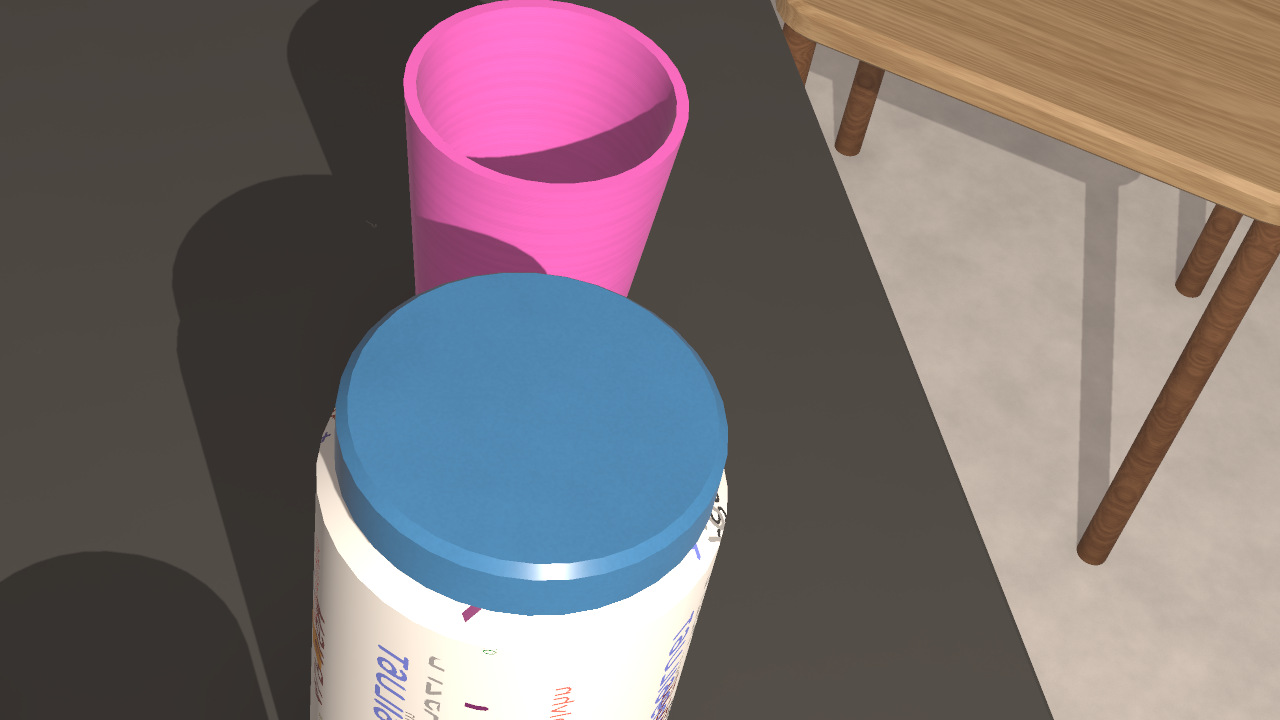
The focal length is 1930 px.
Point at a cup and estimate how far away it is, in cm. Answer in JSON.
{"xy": [538, 126], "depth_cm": 50.8}
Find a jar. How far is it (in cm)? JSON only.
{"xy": [514, 508], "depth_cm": 33.5}
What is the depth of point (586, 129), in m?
0.51
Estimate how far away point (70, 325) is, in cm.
53.7
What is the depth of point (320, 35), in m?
0.63
